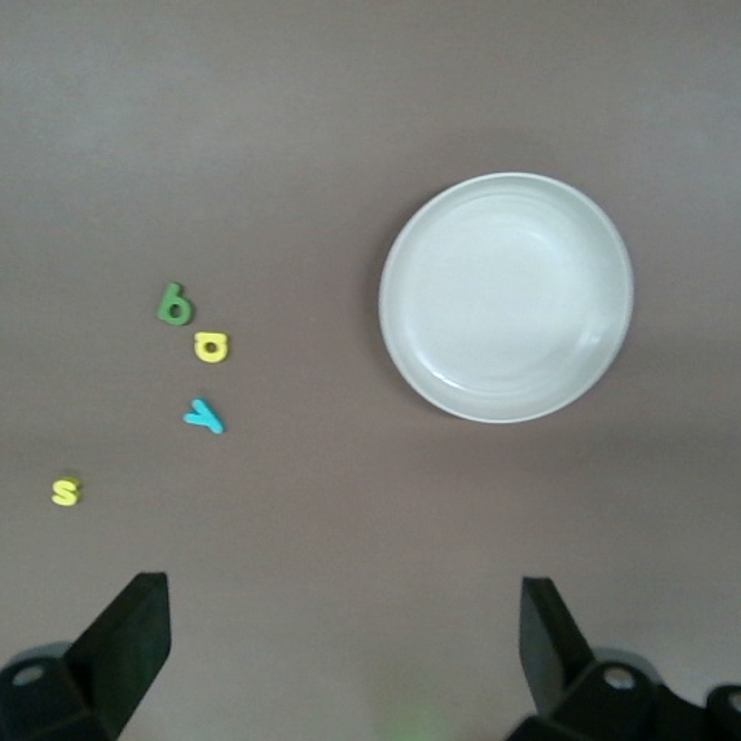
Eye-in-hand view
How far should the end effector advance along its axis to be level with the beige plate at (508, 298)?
13 inches from the fingertips.
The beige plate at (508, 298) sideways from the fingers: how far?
That's 4 inches right.
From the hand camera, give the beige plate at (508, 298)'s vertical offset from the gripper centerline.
That's 3 inches up, gripper frame.
